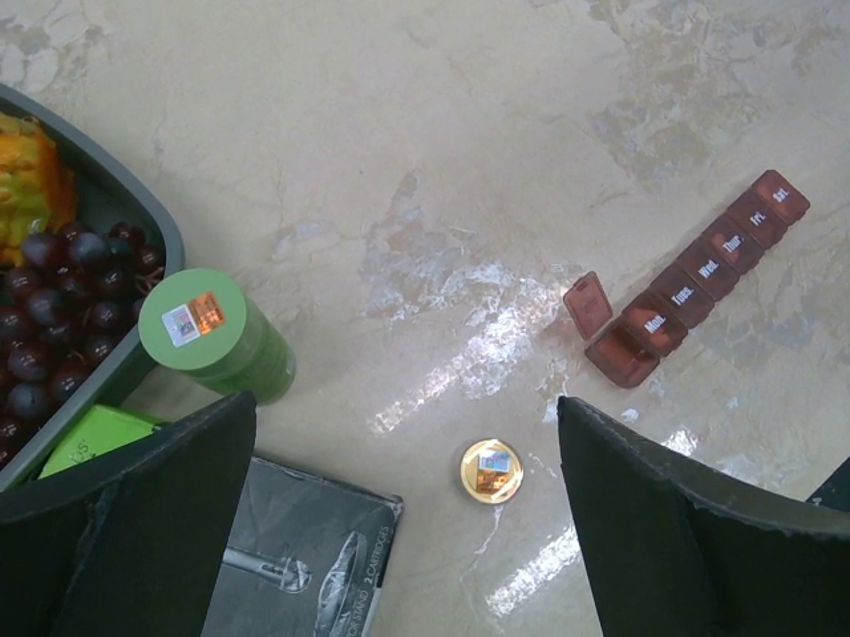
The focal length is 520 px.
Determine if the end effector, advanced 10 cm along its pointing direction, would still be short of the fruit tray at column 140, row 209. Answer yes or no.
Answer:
Yes.
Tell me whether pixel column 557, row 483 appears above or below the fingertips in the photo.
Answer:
Below.
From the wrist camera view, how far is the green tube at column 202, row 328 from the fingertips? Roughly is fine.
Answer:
13 cm.
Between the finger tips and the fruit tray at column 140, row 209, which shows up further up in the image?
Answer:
The fruit tray at column 140, row 209.
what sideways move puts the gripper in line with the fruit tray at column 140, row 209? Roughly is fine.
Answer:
Left by 17 cm.
